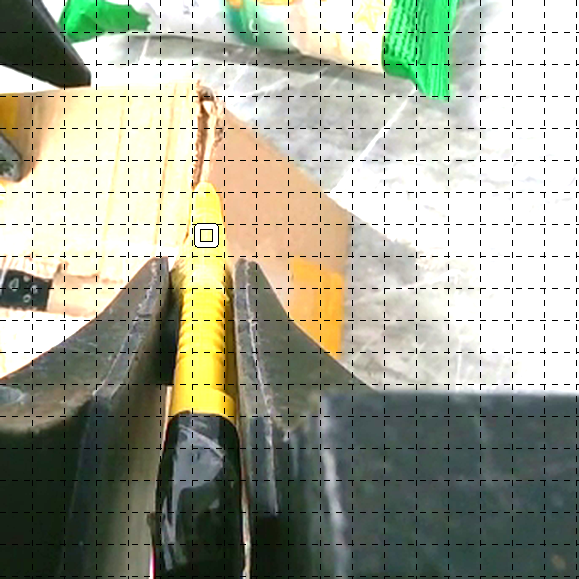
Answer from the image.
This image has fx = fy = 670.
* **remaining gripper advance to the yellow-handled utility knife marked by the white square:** 0.8 centimetres
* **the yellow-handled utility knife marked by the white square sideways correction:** 0.1 centimetres to the right
